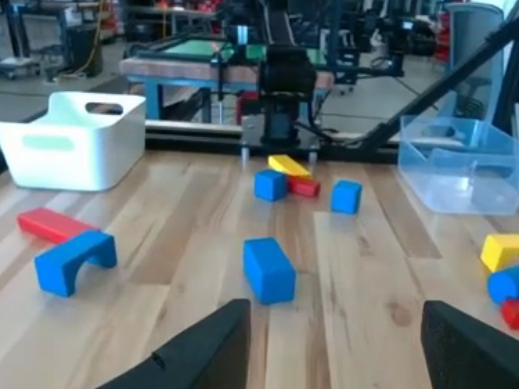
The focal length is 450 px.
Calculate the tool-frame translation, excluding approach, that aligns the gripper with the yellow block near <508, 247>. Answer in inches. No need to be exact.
8 in to the right, then 4 in down.
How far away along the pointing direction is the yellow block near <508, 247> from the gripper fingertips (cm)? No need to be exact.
32 cm.
